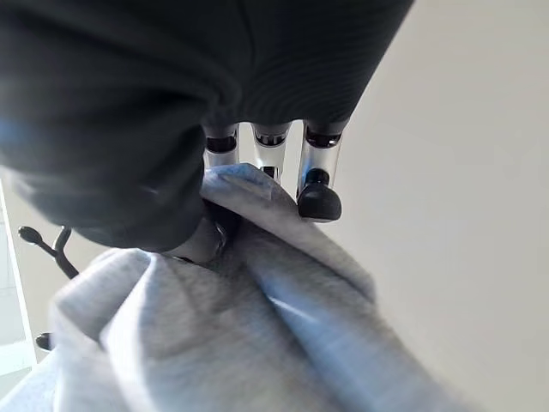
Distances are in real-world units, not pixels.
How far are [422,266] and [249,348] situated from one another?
0.542 meters

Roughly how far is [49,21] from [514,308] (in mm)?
606

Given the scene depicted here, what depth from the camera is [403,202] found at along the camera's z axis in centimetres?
52.6

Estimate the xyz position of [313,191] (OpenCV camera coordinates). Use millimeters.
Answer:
(21, -11, 107)

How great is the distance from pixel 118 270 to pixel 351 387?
86 millimetres

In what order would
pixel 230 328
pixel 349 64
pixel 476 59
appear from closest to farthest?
pixel 349 64 → pixel 230 328 → pixel 476 59

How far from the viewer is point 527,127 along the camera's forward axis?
0.395 metres

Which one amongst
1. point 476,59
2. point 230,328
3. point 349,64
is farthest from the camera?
point 476,59

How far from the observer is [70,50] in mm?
40

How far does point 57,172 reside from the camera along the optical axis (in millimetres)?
54

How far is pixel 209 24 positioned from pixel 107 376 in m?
0.093

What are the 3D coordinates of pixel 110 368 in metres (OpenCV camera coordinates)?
(-0.045, 0.044, 0.080)

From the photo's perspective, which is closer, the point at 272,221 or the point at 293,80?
the point at 293,80

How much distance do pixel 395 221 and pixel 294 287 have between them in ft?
1.711

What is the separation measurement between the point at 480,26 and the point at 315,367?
0.544 m

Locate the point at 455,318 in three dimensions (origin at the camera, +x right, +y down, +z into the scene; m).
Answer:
(0.350, 0.180, 0.488)

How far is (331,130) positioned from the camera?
103mm

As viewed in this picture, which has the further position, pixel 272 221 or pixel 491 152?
pixel 491 152

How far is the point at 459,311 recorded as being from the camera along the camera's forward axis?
0.484 meters

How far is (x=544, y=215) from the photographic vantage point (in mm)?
396

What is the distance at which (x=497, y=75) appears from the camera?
1.306 ft

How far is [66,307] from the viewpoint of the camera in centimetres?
9.3

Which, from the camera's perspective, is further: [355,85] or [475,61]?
[475,61]
